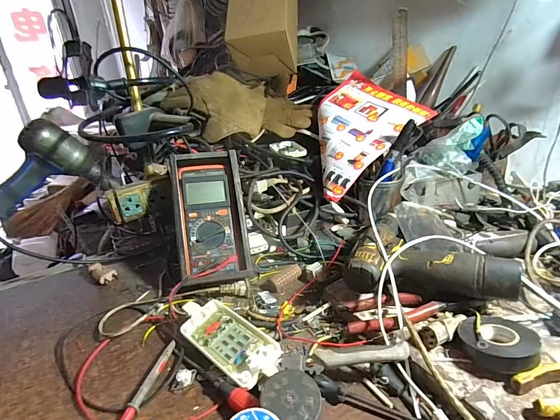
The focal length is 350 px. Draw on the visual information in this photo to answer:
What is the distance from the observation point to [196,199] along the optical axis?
0.546m

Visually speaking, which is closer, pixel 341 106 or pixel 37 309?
pixel 37 309

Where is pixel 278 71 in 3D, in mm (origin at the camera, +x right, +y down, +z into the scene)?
(-5, -325, 822)

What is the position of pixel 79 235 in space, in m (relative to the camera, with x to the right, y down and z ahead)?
(-1.022, 0.131, 1.759)

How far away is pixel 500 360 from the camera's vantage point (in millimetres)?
356

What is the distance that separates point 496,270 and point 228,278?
1.133 ft

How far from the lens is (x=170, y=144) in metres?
0.664

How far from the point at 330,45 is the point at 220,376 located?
109.3cm

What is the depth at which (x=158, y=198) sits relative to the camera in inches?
22.85

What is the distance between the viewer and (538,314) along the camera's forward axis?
0.424 metres

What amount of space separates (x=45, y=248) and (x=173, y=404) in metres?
1.686

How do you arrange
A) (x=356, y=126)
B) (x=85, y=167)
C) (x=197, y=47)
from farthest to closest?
(x=197, y=47) > (x=356, y=126) > (x=85, y=167)

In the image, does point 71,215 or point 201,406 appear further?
point 71,215

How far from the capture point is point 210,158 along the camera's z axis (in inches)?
22.05

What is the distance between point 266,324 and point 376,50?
88.8 centimetres

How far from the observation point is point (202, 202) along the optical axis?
0.548 metres

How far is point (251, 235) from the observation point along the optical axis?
0.593 m

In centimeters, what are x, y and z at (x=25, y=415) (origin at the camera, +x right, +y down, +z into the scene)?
(-26.7, 21.6, 36.1)

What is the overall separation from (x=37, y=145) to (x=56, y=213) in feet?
4.818

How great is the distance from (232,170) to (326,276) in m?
0.222

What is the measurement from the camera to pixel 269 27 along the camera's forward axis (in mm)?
766

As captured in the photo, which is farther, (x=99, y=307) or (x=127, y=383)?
(x=99, y=307)

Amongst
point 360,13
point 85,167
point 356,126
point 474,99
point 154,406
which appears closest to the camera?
point 154,406
